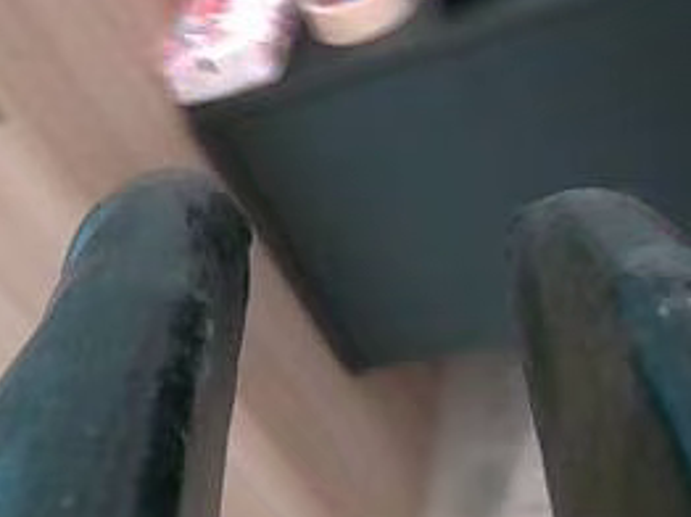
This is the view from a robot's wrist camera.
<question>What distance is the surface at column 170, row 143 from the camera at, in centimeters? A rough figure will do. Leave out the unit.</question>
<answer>90</answer>
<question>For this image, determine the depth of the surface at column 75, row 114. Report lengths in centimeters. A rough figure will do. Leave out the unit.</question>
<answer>80</answer>
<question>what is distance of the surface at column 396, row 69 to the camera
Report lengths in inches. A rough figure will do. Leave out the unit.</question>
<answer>34</answer>
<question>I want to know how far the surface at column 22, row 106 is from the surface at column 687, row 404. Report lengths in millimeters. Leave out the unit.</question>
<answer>734</answer>
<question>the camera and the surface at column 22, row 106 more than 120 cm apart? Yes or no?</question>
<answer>no</answer>
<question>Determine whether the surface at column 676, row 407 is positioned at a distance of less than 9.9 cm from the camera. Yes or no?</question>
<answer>yes</answer>
